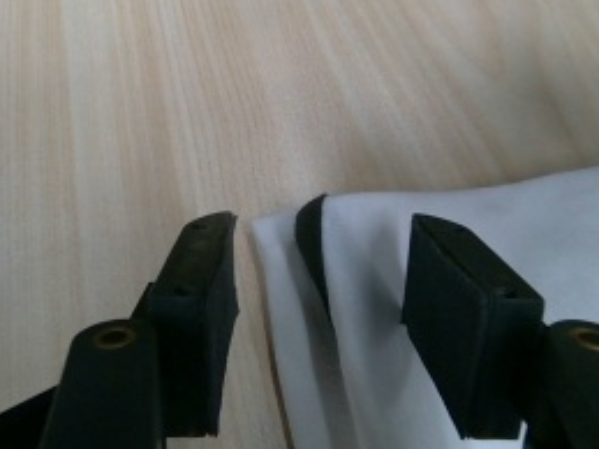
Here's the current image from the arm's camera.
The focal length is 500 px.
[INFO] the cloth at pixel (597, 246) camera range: 116mm
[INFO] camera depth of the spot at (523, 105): 156mm
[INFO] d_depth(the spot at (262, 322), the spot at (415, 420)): 31mm
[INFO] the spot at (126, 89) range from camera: 150mm
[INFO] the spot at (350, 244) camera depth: 108mm
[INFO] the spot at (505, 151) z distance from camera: 148mm
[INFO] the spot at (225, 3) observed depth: 167mm
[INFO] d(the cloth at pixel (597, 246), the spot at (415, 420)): 60mm
